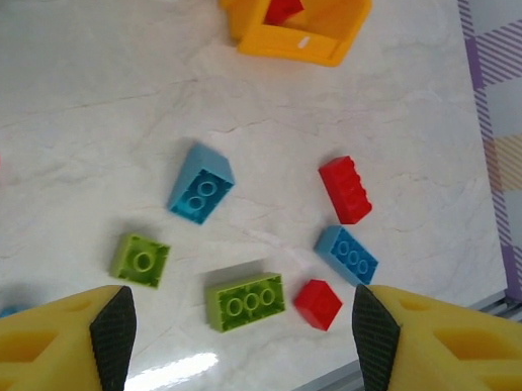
If we want the gripper farther from the red block at column 318, row 302, do we nudge it right or left?
(1) left
(2) right
(1) left
Is it true that advancing the gripper 30 cm would make its fingertips undershoot the red block at column 318, row 302?
(1) Yes
(2) No
(2) No
Does a forward move of 10 cm leave the gripper's fingertips short of the green brick at column 241, row 302?
(1) No
(2) Yes
(2) Yes
